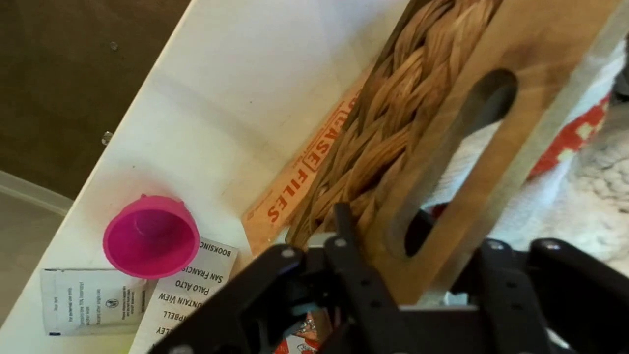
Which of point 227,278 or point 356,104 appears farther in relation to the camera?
point 227,278

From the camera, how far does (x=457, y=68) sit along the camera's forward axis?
14.1cm

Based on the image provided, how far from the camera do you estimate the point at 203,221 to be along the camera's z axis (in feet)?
0.929

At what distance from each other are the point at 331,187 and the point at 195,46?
12.6 cm

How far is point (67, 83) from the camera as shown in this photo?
1.135m

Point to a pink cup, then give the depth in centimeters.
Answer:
[152, 239], 27.2 centimeters

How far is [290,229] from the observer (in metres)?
0.241

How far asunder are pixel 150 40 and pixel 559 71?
4.231 ft

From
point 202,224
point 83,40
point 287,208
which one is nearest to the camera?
point 287,208

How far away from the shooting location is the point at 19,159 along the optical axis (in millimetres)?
1187

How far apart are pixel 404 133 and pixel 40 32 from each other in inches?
51.38

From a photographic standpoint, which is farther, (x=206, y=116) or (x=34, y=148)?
(x=34, y=148)

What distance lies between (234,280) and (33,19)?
132.3 cm

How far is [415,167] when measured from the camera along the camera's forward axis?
144 mm

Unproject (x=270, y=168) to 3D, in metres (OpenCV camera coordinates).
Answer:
(-0.036, -0.009, 0.280)

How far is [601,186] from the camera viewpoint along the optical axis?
0.501 ft

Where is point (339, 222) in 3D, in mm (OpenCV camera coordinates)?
(9, 18, 150)

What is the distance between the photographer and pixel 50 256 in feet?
0.856
